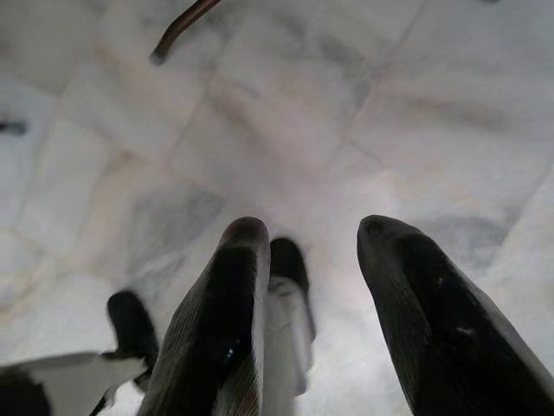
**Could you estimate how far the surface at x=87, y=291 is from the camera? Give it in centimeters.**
68.4

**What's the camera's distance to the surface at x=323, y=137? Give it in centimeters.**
63.8

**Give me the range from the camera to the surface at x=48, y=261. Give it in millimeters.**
697

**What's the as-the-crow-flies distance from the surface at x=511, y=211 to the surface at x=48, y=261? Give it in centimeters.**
87.6

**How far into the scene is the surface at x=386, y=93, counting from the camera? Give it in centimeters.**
62.7

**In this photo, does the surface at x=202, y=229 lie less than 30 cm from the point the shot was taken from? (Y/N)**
N.

